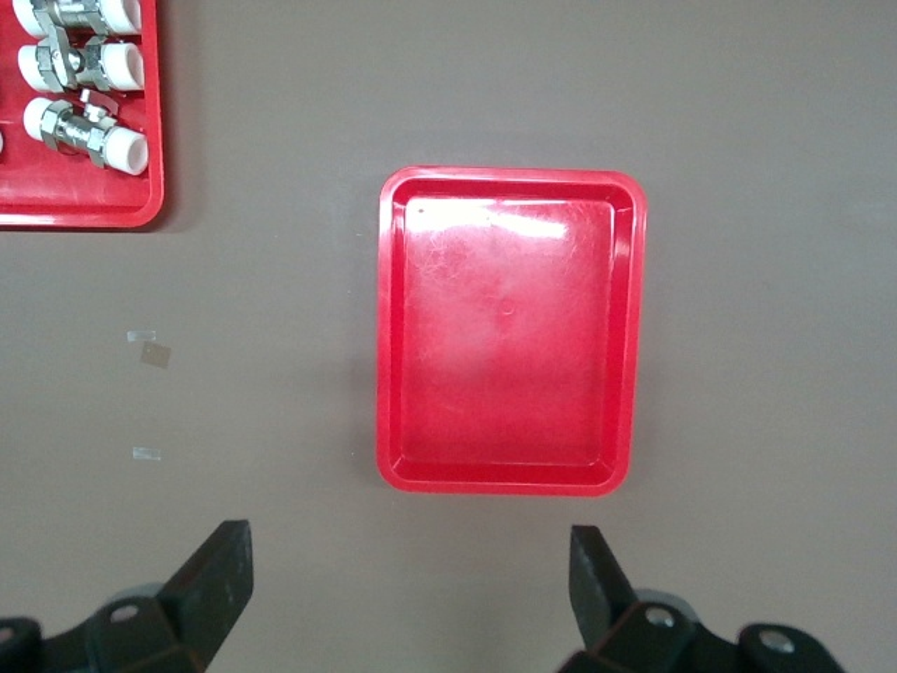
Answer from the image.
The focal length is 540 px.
Tell me the width of the plain red tray in the real world. Tell me briefly.
=> Around 26.7 centimeters across.
